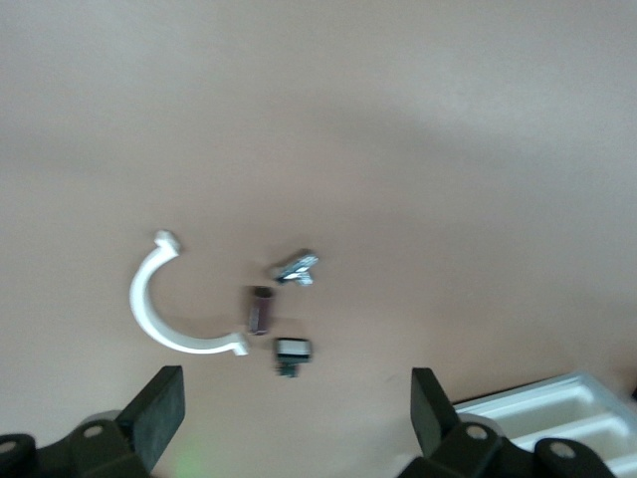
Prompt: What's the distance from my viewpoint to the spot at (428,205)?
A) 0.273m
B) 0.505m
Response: B)

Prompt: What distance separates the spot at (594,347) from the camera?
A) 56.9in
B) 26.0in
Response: B)

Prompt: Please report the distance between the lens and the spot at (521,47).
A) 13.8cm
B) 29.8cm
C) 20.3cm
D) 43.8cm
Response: D)

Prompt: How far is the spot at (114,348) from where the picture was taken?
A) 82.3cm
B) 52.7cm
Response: B)

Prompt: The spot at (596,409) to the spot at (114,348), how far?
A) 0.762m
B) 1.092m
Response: A)

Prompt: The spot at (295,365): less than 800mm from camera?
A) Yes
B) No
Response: A)

